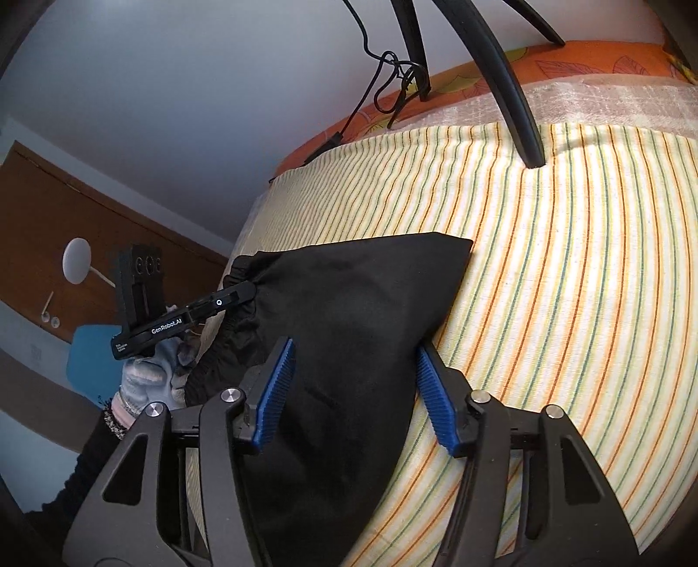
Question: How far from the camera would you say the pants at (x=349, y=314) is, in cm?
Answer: Somewhere near 14.8 cm.

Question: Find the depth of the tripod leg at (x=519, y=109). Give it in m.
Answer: The depth is 0.101 m.

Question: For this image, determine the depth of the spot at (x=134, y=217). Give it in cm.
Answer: 123.2 cm, roughly.

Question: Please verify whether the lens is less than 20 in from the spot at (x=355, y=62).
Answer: yes

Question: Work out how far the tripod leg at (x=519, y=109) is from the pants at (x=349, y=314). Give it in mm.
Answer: Estimated: 150 mm.

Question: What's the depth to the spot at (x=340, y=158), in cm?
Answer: It's about 29.0 cm away.

